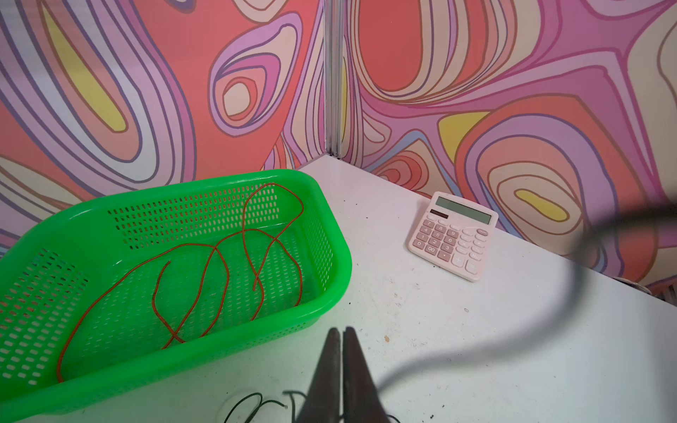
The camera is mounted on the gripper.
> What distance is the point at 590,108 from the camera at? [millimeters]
About 360 mm.
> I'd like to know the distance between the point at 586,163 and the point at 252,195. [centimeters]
About 56.3 cm.
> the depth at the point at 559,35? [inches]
About 13.7 in.
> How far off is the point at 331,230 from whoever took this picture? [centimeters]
About 31.3 cm.
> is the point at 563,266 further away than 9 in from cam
Yes.
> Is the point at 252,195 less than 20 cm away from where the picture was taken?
No.
